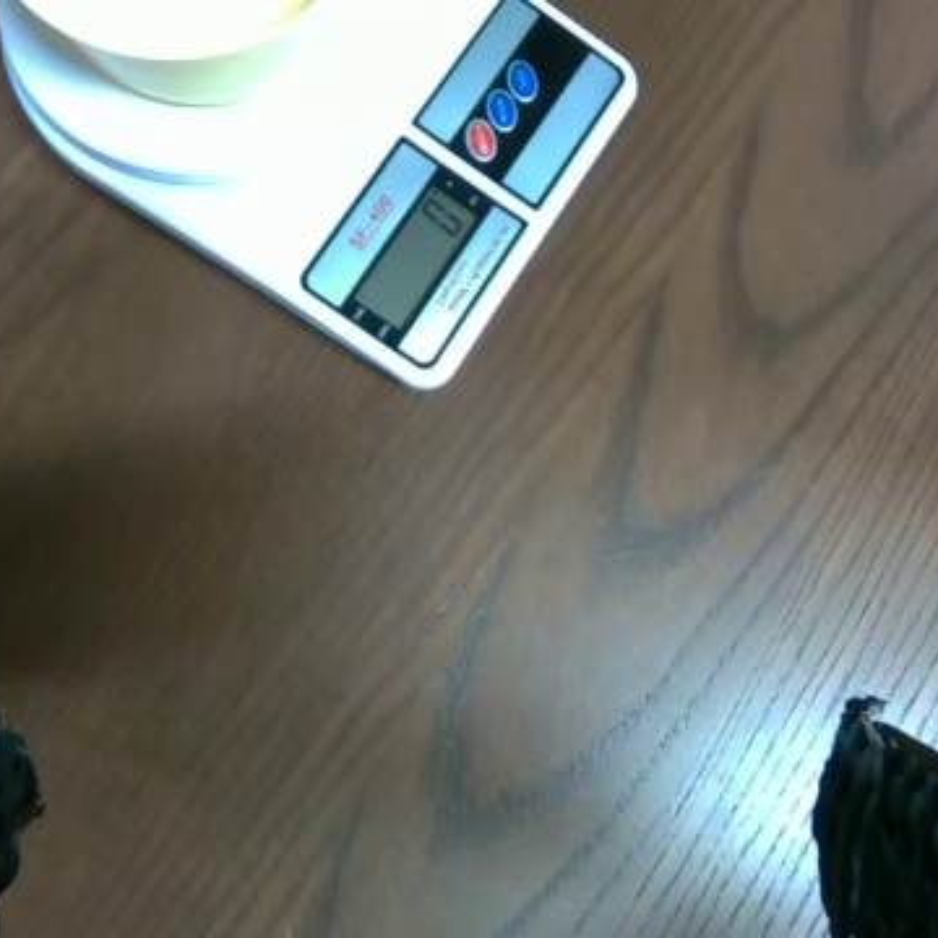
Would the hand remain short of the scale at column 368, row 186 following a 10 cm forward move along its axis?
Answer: Yes
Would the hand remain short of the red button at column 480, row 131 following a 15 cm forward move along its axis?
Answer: Yes
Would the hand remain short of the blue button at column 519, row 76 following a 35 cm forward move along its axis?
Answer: No
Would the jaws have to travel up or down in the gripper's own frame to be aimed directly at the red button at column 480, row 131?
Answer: Up
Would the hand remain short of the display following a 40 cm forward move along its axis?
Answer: No
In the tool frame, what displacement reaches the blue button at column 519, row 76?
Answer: 3.3 cm right, 6.6 cm up, 27.5 cm forward
